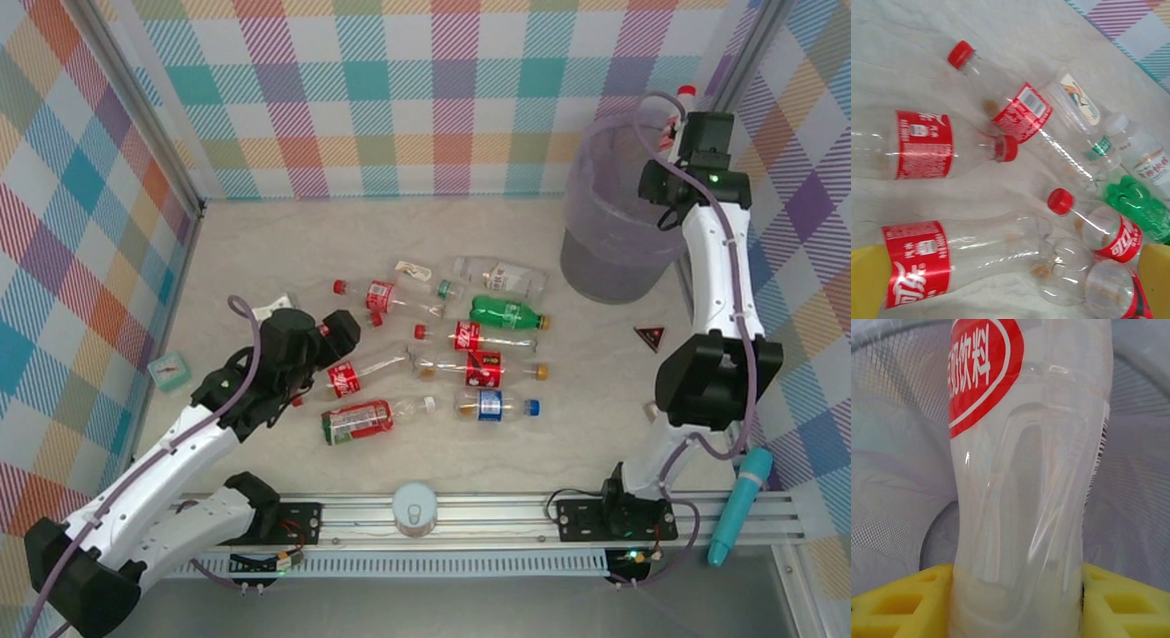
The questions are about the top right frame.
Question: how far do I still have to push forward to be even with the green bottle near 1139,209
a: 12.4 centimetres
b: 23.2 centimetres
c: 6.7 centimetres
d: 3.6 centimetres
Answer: b

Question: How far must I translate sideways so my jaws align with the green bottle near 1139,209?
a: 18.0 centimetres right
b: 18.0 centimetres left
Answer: a

